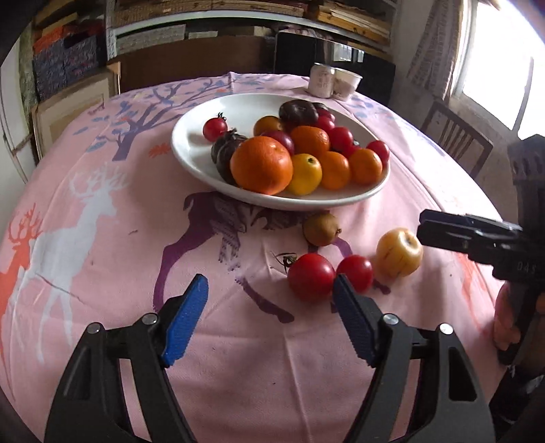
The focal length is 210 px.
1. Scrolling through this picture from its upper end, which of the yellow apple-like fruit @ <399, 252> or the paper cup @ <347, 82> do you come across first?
The paper cup
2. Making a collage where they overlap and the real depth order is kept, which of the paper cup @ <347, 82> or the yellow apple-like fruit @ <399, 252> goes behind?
The paper cup
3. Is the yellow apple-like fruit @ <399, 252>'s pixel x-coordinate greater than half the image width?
Yes
